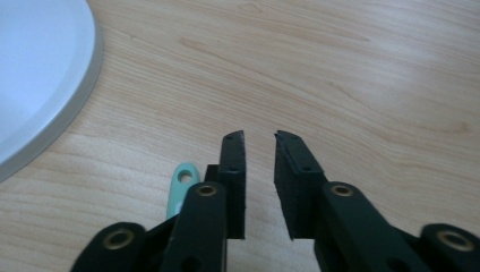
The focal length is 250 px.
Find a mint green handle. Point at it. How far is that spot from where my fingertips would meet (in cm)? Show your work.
Where the fingertips would meet: pixel (259, 150), depth ≈ 11.2 cm
Mint green handle: pixel (186, 178), depth ≈ 14.0 cm
Ahead = object depth − fingertip depth = 14.0 − 11.2 = 2.8 cm
Right of the fingertips ≈ -3.9 cm
Down from the fingertips ≈ 1.8 cm
Distance = √(ahead² + right² + down²) = √(2.8² + (-3.9)² + 1.8²) = 5.1 cm
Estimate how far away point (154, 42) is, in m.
0.185
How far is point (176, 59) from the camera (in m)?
0.179
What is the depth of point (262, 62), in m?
0.183
